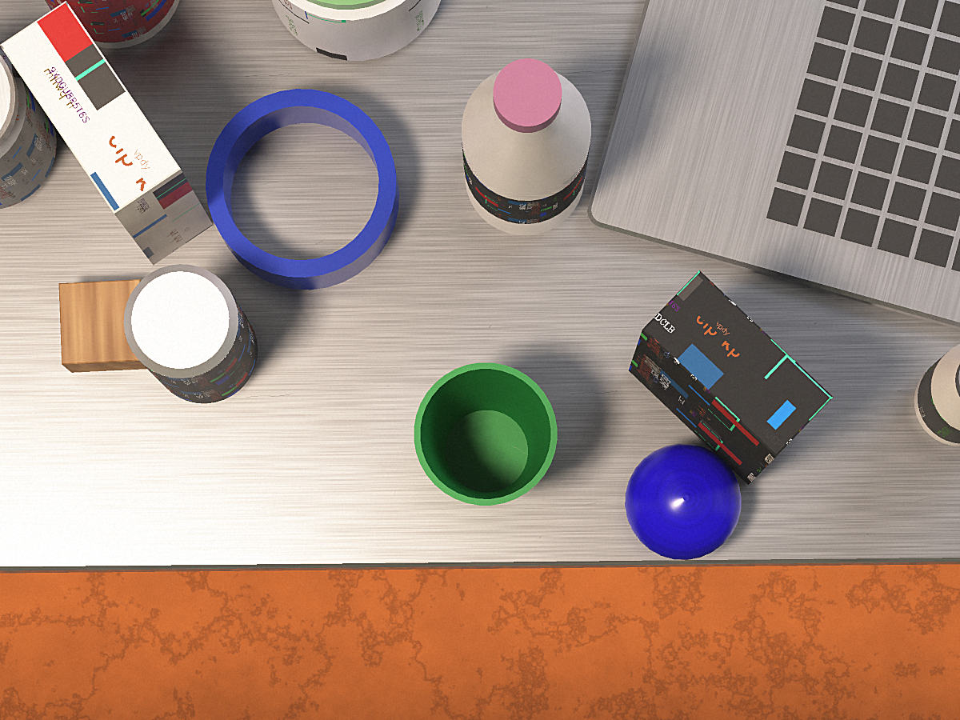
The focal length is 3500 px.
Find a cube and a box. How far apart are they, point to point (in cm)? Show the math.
Cube: pixel (95, 326), depth ≈ 170.6 cm
Box: pixel (726, 378), depth ≈ 156.0 cm
Difference in the image plane ≈ 29.8 cm
Depth difference = 170.6 − 156.0 = 14.6 cm
Total distance = √(difference in the image plane² + depth difference²) = √(29.8² + 14.6²) = 33.2 cm
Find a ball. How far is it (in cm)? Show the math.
Pixel: (682, 502)
Edge pixels: (631, 475), (735, 527)
Size in pixels = √((735 − 631)² + (527 − 475)²) = 116 px
Real size ≈ 5.6 cm
Depth = focal length × real size ÷ size in pixels = 3500 × 5.6 ÷ 116 = 169.0 cm
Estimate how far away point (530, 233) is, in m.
1.743
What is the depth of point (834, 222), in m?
1.736
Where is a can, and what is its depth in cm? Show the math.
Pixel: (190, 334)
Edge pixels: (152, 373), (231, 294)
Size in pixels = √((231 − 152)² + (373 − 294)²) = 112 px
Real size ≈ 5.2 cm
Depth = focal length × real size ÷ size in pixels = 3500 × 5.2 ÷ 112 = 162.5 cm
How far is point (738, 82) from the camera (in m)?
1.745
